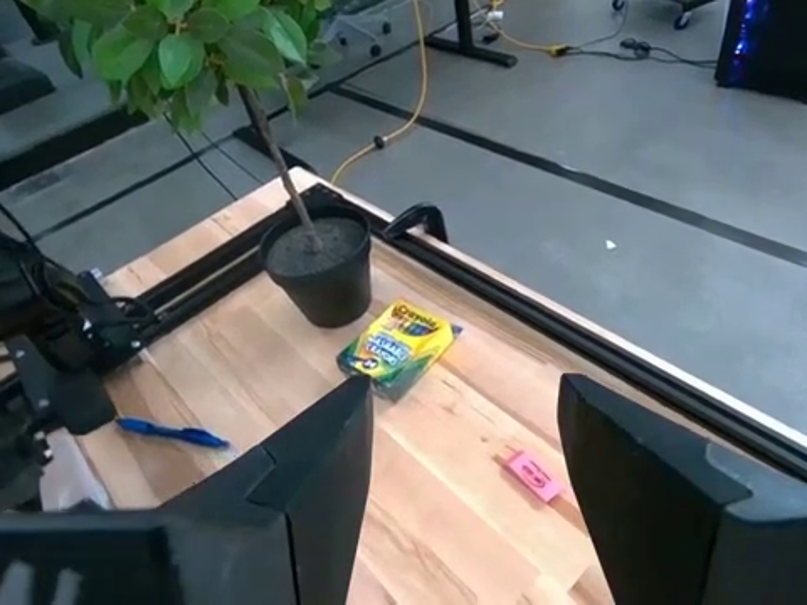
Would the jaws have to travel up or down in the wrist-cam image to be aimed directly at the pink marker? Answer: down
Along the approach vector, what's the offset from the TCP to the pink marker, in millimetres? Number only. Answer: 291
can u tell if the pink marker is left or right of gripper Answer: right
